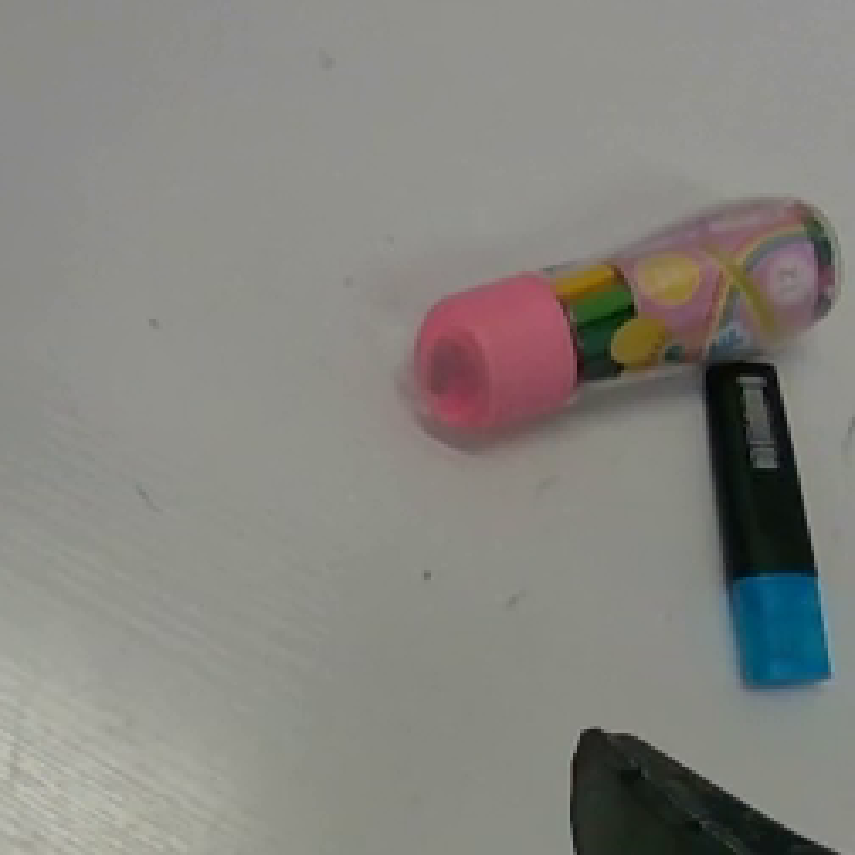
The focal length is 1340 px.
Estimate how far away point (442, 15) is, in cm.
45.7
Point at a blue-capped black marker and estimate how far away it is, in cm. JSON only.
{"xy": [775, 588], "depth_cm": 40.5}
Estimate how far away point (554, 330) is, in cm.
38.5
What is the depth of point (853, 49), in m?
0.479
